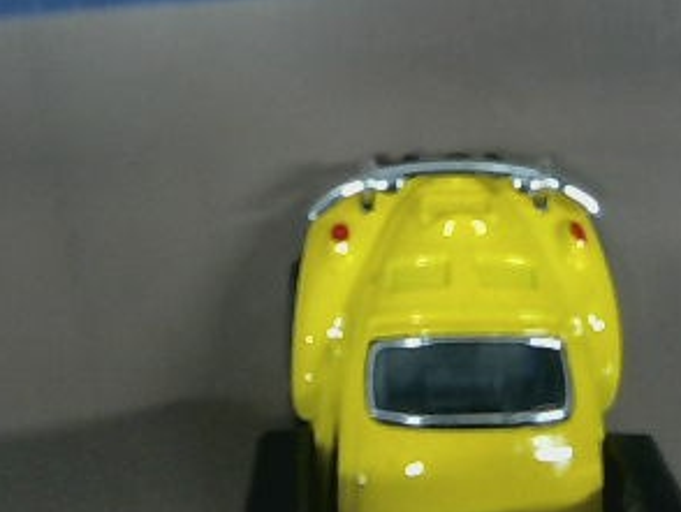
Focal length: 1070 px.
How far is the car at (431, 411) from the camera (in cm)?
14.5
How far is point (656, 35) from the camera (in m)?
0.161
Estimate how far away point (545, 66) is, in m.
0.162
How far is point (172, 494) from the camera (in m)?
0.174
